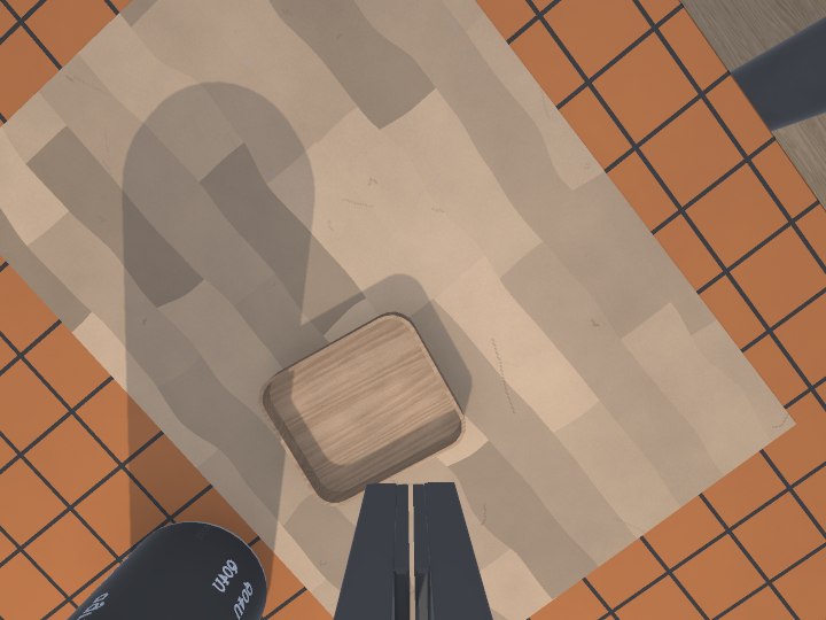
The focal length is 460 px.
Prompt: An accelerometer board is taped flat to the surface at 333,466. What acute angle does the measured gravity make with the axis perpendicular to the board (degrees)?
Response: 0

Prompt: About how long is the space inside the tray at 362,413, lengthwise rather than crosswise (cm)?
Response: 7.1

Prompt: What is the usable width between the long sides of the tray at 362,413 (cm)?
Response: 6.1

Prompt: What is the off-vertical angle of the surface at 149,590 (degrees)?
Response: 0

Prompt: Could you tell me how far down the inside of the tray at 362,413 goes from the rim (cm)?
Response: 1.0

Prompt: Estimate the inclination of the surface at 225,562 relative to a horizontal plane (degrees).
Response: 90

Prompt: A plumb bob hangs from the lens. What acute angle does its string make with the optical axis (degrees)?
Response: 7

